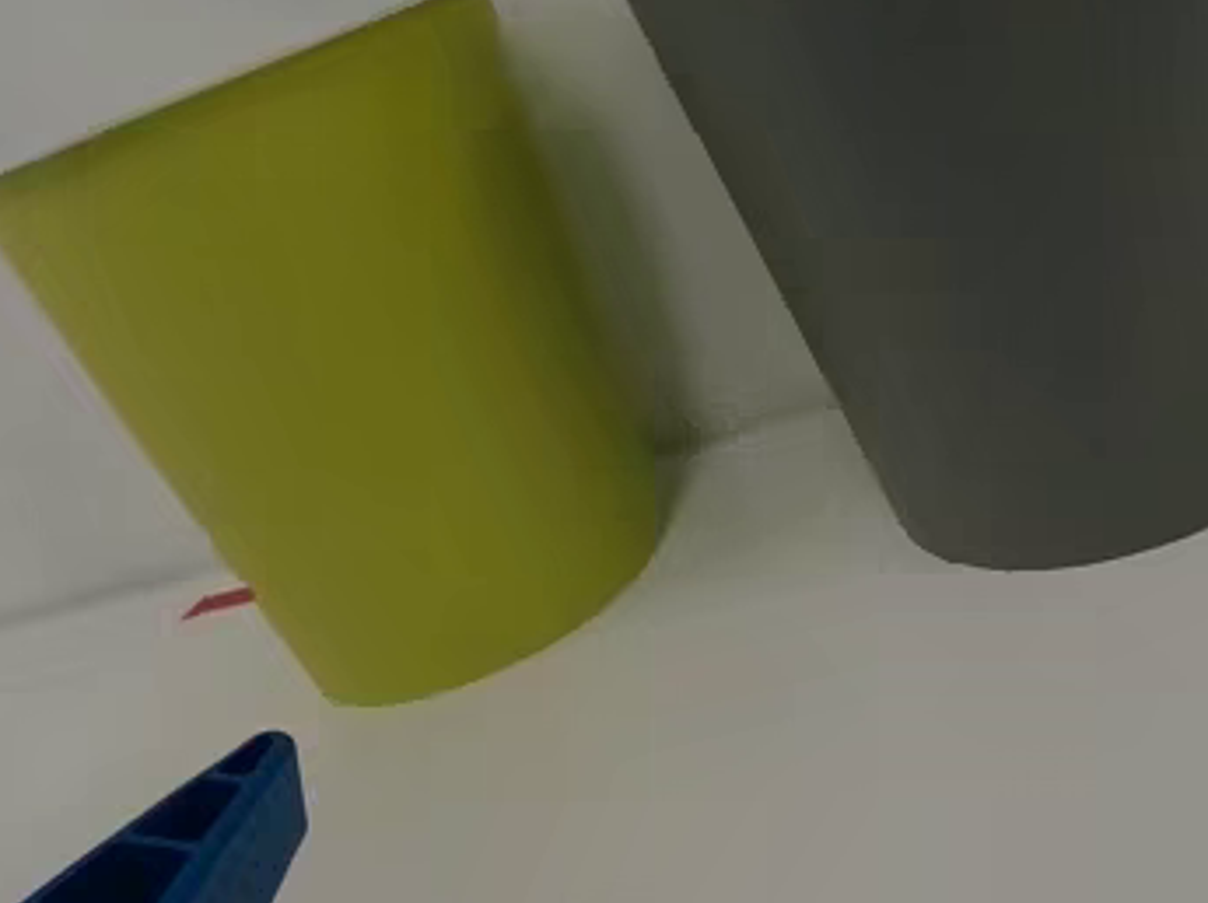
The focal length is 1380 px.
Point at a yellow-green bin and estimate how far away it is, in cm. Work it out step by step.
Pixel: (376, 344)
Opposite edges: (154, 460), (578, 286)
Size in pixels = √((578 − 154)² + (460 − 286)²) = 458 px
Actual size ≈ 16.1 cm
Depth = focal length × actual size / size in pixels = 1380 × 16.1 / 458 = 48.5 cm
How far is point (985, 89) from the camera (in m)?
0.360
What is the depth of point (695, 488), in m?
0.601
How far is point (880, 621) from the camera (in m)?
0.443
